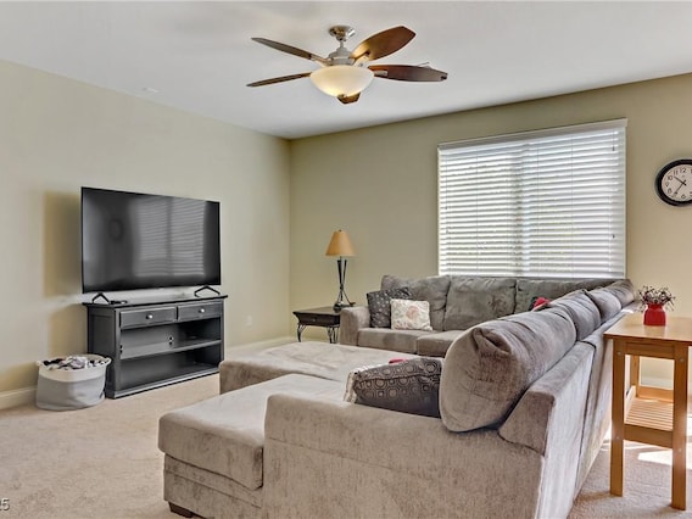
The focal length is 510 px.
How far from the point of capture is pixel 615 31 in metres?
3.40

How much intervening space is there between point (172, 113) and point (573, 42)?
3.64 m

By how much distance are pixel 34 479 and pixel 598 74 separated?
4.84 metres

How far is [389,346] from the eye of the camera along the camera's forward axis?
4436mm

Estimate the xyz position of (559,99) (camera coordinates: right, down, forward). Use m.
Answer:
(2.00, -1.50, 4.79)

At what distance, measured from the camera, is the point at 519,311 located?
445 centimetres

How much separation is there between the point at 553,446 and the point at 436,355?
2638 mm

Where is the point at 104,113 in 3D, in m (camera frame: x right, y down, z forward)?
(-2.16, -1.30, 4.44)

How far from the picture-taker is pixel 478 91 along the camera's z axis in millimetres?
4626

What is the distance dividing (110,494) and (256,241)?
3908mm

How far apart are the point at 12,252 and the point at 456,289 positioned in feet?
12.4

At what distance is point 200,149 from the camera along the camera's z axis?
5.33 metres

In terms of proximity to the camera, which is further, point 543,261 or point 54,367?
point 543,261

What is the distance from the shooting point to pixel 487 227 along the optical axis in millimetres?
5181

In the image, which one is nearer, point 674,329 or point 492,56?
point 674,329

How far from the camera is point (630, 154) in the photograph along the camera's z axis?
176 inches

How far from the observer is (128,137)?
4.65 meters

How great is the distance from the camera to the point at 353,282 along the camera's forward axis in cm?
609

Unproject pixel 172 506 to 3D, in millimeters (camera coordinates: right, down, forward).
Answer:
(-775, 1101, 2230)

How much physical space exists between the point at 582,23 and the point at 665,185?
1803 millimetres

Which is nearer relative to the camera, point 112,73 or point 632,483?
point 632,483

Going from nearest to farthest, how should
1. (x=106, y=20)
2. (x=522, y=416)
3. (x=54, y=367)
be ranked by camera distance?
(x=522, y=416), (x=106, y=20), (x=54, y=367)

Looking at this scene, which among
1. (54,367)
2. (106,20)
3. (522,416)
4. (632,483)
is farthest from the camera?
(54,367)
